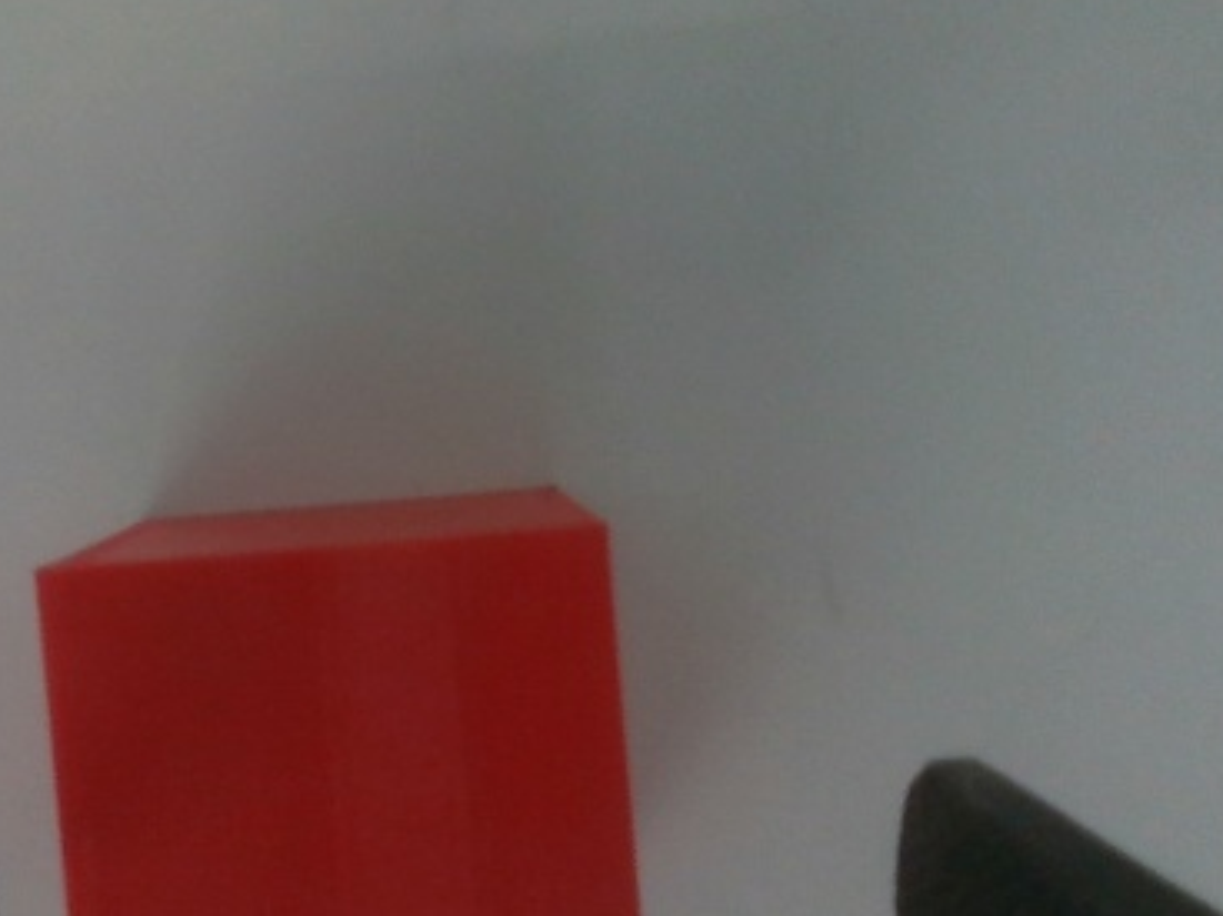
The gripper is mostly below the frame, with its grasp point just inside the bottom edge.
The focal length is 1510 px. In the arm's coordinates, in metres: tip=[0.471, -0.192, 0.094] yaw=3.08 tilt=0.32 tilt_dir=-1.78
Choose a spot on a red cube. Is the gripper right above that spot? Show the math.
Red cube: at (351, 837)
Where the gripper would land: (443, 851)
Error right in the picture ≈ -0.008 m
Error up in the picture ≈ 0.002 m
Picture right, in the arm's axes = (cos(yaw), sin(yaw)) = (cos(3.08), sin(3.08)) = (-0.998, 0.062)
Picture up, in the arm's axes = (-sin(yaw), cos(yaw)) = (-0.062, -0.998)
Move = error right × picture right + error up × picture up = -0.008 × (-0.998, 0.062) + 0.002 × (-0.062, -0.998) = (0.008, -0.002) m
New position = tip + move = (0.471, -0.192) + (0.008, -0.002) = (0.479, -0.194) m
Length of the move = √(0.008² + (-0.002)²) = 0.008 m
Lined up (within 0.02 m)? 0.008 < 0.02, so yes
